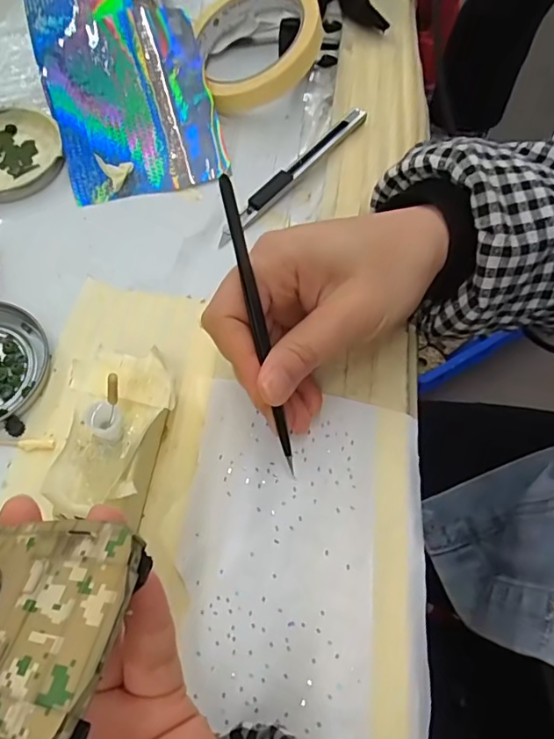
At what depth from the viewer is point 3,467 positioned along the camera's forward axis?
0.236 metres

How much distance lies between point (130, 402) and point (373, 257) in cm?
12.4

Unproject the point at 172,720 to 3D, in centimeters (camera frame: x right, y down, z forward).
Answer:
(-3.3, 11.0, 14.8)

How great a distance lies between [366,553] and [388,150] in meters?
0.260

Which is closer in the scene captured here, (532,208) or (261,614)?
(261,614)

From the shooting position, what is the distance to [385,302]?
9.18 inches

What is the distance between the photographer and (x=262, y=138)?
0.367 metres

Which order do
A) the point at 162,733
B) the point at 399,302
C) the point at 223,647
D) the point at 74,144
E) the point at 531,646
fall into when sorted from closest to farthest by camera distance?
the point at 162,733, the point at 223,647, the point at 399,302, the point at 531,646, the point at 74,144

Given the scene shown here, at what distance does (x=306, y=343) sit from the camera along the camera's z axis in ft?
0.728

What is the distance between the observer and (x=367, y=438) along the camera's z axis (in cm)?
25.6

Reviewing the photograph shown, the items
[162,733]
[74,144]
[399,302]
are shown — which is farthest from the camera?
[74,144]

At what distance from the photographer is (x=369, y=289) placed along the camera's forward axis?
22.8 cm

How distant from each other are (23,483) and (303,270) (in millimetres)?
167

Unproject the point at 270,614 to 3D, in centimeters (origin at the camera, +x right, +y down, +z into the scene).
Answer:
(-0.3, 10.6, 21.2)

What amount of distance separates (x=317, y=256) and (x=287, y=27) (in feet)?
0.794

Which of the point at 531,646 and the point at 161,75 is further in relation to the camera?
the point at 161,75

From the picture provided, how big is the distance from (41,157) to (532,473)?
1.423 ft

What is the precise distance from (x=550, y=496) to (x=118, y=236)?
0.300 meters

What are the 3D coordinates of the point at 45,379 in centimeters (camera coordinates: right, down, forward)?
(-12.4, 0.5, 26.2)

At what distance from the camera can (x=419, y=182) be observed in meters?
0.278

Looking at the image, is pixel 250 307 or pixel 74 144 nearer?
pixel 250 307

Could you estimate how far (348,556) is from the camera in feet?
0.744

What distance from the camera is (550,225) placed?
25.1cm
